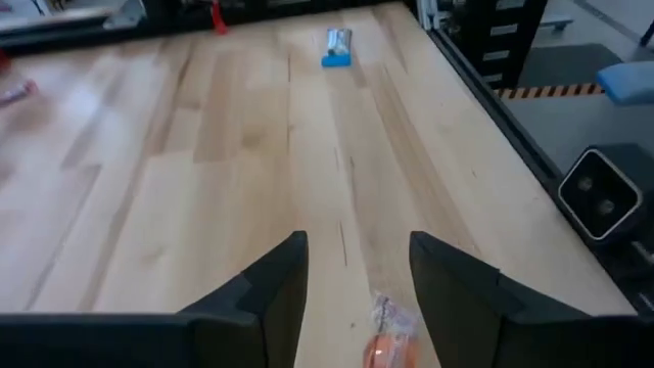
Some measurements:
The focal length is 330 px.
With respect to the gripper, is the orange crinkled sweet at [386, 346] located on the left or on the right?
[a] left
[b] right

[b] right

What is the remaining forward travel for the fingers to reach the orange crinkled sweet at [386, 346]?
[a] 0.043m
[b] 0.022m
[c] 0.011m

[a] 0.043m

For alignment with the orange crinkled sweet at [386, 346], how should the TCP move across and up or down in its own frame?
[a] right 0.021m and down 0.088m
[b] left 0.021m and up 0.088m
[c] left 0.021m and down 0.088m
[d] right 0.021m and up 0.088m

[a] right 0.021m and down 0.088m

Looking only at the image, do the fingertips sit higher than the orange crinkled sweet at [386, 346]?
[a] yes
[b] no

[a] yes

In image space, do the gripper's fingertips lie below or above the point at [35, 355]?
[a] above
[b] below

[a] above

